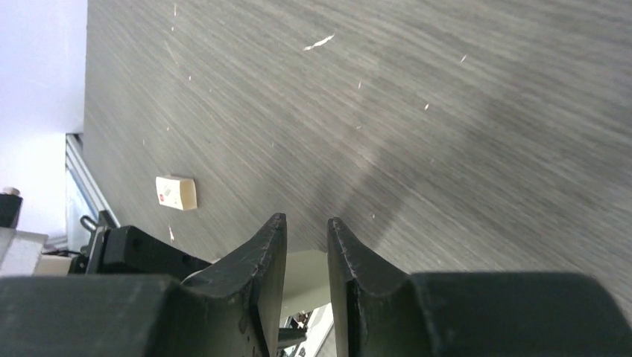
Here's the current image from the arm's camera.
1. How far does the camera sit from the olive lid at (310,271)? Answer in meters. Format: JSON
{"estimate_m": 0.196}
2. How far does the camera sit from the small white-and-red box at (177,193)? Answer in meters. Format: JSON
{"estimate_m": 0.324}
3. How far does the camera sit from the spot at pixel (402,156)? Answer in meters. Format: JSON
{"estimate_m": 0.178}
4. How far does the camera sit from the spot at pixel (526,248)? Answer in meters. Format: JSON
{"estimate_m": 0.145}
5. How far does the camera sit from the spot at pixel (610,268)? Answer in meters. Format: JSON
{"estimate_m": 0.127}
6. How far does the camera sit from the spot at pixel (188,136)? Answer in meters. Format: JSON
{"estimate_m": 0.324}
